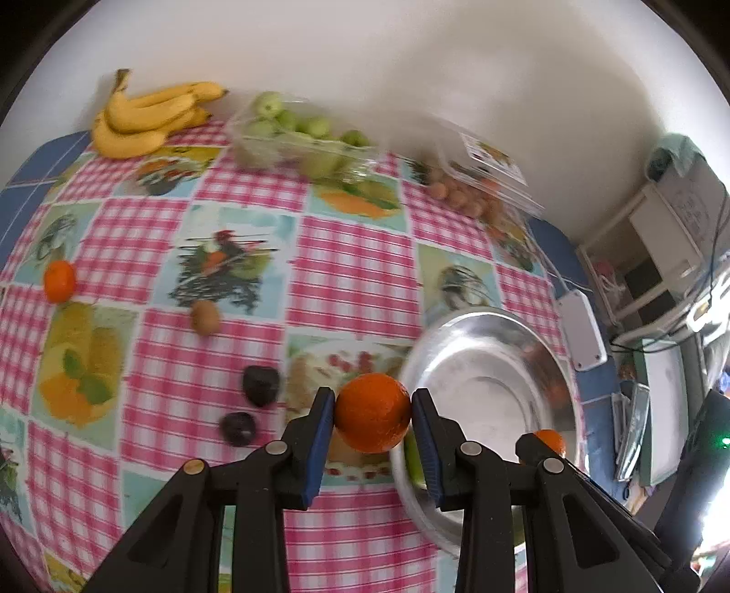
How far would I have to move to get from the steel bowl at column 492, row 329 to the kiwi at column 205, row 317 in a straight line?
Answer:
Roughly 25.0 cm
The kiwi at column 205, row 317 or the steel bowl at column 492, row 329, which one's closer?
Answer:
The kiwi
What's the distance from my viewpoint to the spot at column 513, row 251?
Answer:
Roughly 36.5 cm
